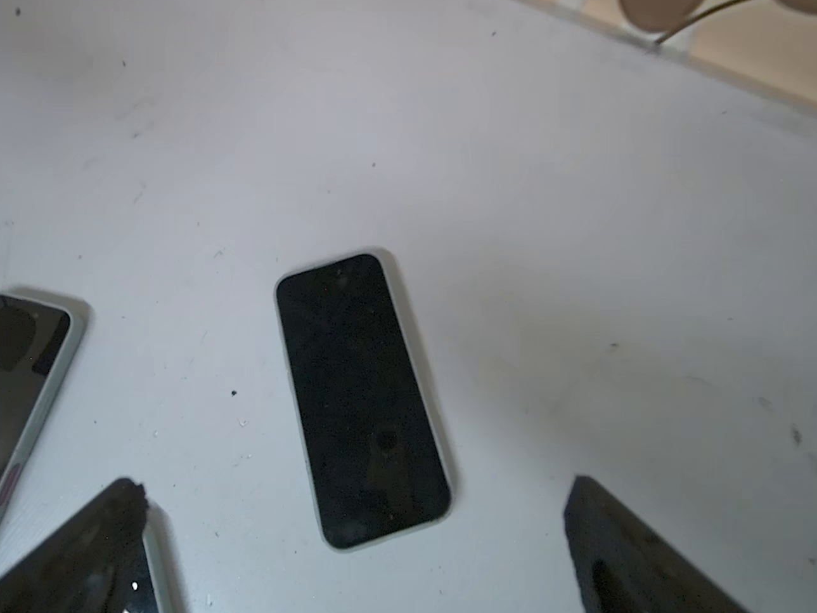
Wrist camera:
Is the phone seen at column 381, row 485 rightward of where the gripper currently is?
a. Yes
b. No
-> a.
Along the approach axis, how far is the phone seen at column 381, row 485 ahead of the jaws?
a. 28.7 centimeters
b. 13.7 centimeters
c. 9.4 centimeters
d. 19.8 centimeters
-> c.
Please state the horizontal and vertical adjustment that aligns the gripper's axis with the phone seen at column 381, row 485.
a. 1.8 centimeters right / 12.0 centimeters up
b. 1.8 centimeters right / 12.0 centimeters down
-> b.
